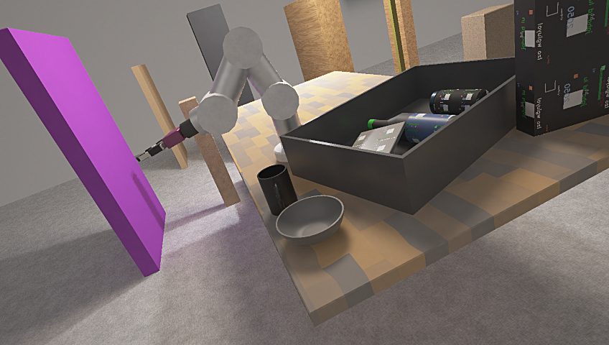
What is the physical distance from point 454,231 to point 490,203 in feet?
0.313

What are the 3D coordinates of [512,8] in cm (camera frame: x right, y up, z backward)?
(115.4, 91.1, -181.3)

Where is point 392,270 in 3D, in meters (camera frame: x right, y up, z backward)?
(0.136, -0.152, -0.505)

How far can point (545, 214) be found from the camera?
146.4cm

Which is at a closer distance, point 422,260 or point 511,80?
point 422,260

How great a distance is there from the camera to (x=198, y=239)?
7.072 ft

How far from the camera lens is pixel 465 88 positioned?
1035 mm

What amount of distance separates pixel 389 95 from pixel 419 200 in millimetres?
572

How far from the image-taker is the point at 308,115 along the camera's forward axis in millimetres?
1429

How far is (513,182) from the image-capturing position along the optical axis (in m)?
0.606

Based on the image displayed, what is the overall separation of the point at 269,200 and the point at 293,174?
0.197 m

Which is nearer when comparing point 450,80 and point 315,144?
point 315,144

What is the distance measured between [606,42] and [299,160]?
688mm

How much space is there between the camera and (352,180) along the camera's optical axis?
0.706 m

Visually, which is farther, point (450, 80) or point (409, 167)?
point (450, 80)

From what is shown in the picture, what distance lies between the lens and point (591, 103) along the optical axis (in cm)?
70.7

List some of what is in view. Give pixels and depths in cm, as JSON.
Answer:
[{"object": "bowl", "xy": [311, 220], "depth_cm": 68.0}, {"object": "jar", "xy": [454, 100], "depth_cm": 89.9}, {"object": "mug", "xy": [277, 187], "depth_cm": 69.0}]

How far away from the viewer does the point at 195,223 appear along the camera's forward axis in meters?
2.367
